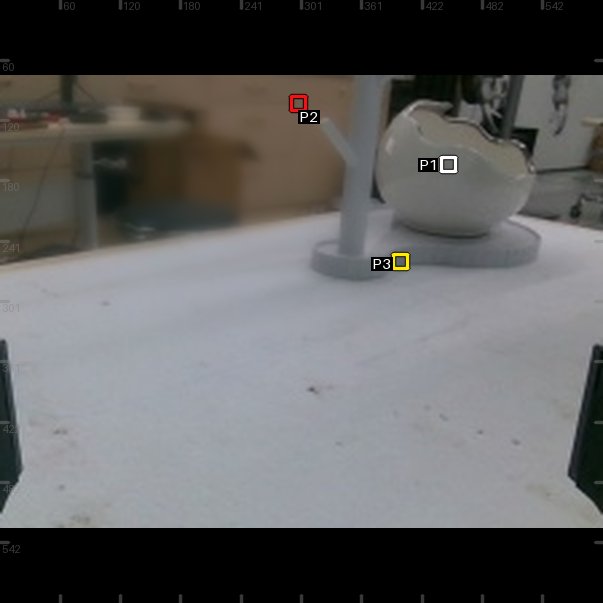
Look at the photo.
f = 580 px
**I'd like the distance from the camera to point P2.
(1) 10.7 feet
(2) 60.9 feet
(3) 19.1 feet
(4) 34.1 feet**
(1)

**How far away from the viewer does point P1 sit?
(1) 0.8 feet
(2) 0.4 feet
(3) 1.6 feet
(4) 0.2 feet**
(3)

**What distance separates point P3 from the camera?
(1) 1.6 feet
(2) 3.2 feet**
(1)

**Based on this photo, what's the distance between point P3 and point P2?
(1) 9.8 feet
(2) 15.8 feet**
(1)

